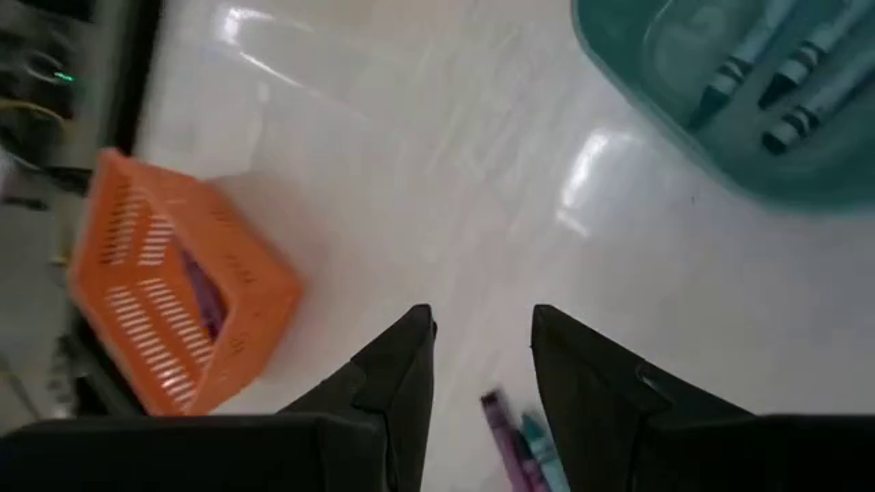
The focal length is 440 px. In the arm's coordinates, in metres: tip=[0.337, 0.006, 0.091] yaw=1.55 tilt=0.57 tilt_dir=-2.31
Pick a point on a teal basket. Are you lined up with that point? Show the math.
Teal basket: pixel (658, 41)
Spot straight below the gripper: (558, 298)
Offset right in the image ≈ 0.041 m
Offset up in the image ≈ 0.100 m
Image right, in the arm's axes = (cos(yaw), sin(yaw)) = (cos(1.55), sin(1.55)) = (0.021, 1.000)
Image up, in the arm's axes = (-sin(yaw), cos(yaw)) = (-1.000, 0.021)
Move = offset right * image right + offset up * image up = 0.041 * (0.021, 1.000) + 0.100 * (-1.000, 0.021) = (-0.099, 0.043) m
Goal = tip + move = (0.337, 0.006) + (-0.099, 0.043) = (0.238, 0.049) m
Distance to move = sqrt((-0.099)^2 + 0.043^2) = 0.108 m
Lined up (within 0.02 m)? 0.108 >= 0.02, so no
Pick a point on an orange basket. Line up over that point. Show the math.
Orange basket: pixel (141, 295)
Spot straight below the gripper: (558, 298)
Offset right in the image ≈ -0.293 m
Offset up in the image ≈ -0.009 m
Image right, in the arm's axes = (cos(yaw), sin(yaw)) = (cos(1.55), sin(1.55)) = (0.021, 1.000)
Image up, in the arm's axes = (-sin(yaw), cos(yaw)) = (-1.000, 0.021)
Move = offset right * image right + offset up * image up = -0.293 * (0.021, 1.000) + (-0.009) * (-1.000, 0.021) = (0.003, -0.293) m
Goal = tip + move = (0.337, 0.006) + (0.003, -0.293) = (0.340, -0.287) m
Distance to move = sqrt(0.003^2 + (-0.293)^2) = 0.293 m
Lined up before moving (within 0.02 m)? 0.293 >= 0.02, so no
